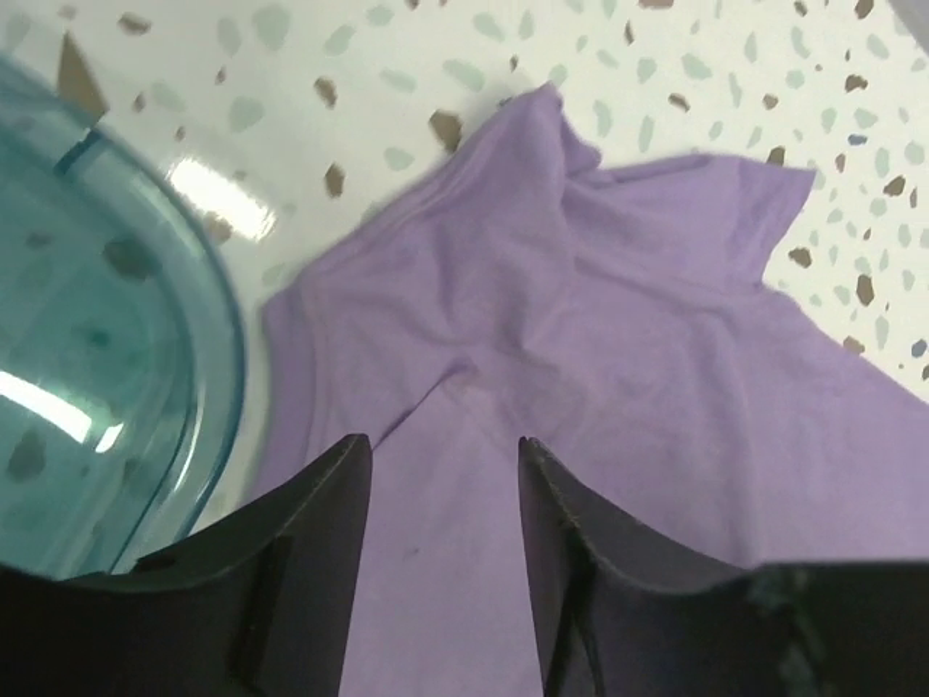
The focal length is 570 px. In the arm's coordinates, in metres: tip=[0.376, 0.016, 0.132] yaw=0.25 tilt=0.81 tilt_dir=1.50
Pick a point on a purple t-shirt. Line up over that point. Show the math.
Purple t-shirt: pixel (543, 294)
Spot straight below the gripper: (369, 385)
Offset right in the picture ≈ 0.079 m
Offset up in the picture ≈ 0.043 m
Picture right, in the arm's axes = (cos(yaw), sin(yaw)) = (cos(0.25), sin(0.25)) = (0.969, 0.247)
Picture up, in the arm's axes = (-sin(yaw), cos(yaw)) = (-0.247, 0.969)
Move = offset right · picture right + offset up · picture up = 0.079 · (0.969, 0.247) + 0.043 · (-0.247, 0.969) = (0.066, 0.061) m
Target = tip + move = (0.376, 0.016) + (0.066, 0.061) = (0.442, 0.077) m
Distance to move = √(0.066² + 0.061²) = 0.090 m
Lined up already (within 0.02 m)? 0.090 ≥ 0.02, so no
